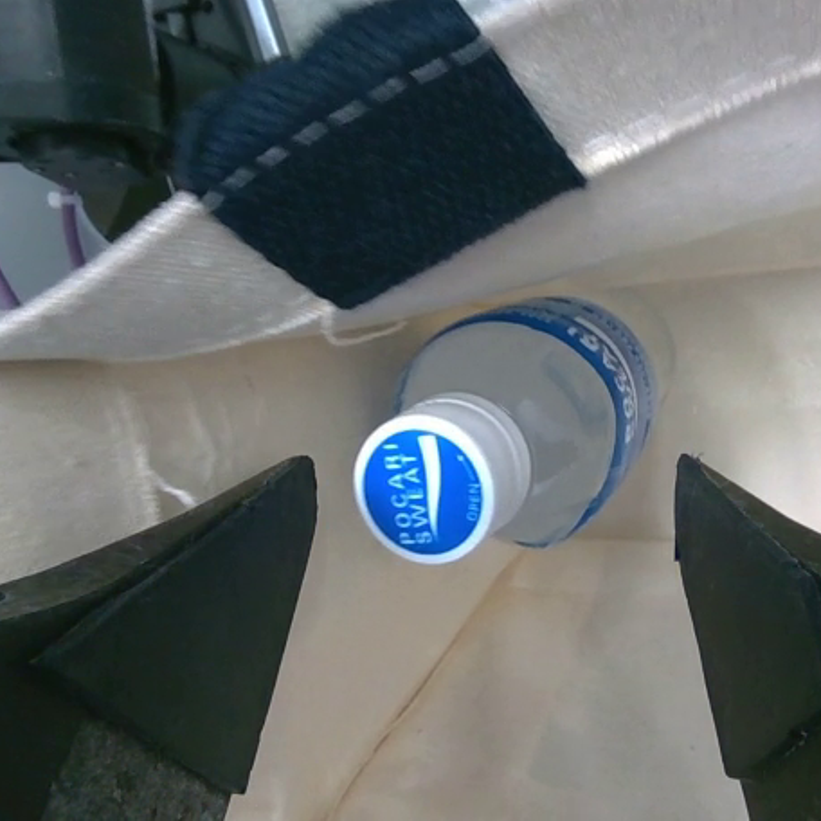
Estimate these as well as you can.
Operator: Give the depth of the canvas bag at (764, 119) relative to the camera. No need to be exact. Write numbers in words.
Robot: Four inches.
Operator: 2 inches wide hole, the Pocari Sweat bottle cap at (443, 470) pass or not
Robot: Yes.
